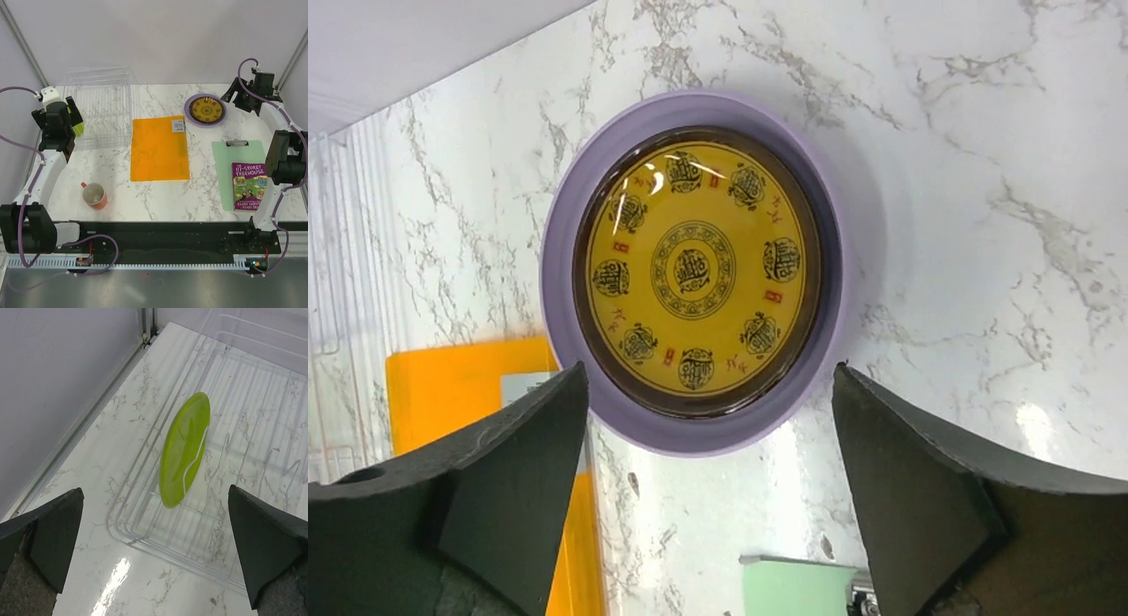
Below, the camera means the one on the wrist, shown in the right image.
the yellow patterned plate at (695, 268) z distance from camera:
27.9 cm
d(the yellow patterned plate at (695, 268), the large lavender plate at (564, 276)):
9.4 cm
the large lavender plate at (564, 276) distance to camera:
31.9 cm
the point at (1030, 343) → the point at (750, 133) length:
16.3 cm
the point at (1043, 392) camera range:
21.6 cm
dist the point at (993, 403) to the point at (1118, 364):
4.9 cm
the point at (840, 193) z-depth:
25.6 cm
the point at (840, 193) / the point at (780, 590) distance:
21.7 cm
